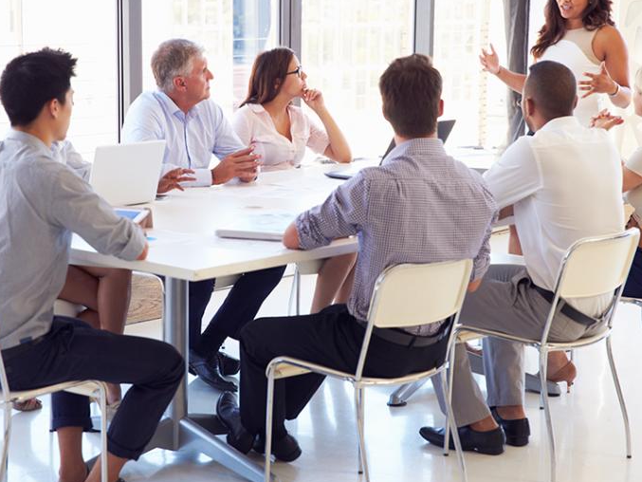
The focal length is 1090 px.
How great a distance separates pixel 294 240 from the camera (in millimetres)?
2902

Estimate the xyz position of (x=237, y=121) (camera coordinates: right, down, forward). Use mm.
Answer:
(-336, -479, 4353)

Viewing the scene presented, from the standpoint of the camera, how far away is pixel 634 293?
3824 mm

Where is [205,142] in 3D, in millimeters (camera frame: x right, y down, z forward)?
(-451, -383, 4215)

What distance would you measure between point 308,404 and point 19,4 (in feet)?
7.04

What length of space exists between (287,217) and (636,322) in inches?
93.4

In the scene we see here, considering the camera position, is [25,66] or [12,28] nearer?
[25,66]

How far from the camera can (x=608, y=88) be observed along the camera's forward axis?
4256mm

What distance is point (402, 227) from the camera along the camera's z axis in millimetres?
2793

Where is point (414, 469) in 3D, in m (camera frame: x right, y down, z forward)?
(0.28, 0.69, 3.32)

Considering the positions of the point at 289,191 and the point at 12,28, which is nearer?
the point at 289,191

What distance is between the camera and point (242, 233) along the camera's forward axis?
119 inches

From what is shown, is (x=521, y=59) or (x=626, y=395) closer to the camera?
(x=626, y=395)

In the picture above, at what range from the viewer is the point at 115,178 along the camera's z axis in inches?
133

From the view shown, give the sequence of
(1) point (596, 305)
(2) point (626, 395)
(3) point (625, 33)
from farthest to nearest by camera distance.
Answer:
(3) point (625, 33) → (2) point (626, 395) → (1) point (596, 305)

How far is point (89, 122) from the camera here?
16.4 feet

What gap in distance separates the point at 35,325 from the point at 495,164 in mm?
1508

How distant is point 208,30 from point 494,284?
2.59 m

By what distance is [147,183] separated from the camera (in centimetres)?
350

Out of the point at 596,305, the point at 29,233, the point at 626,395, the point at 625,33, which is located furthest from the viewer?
the point at 625,33

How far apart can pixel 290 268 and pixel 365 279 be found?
3068mm

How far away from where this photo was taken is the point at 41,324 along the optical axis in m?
2.64

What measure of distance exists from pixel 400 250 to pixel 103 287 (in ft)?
3.44
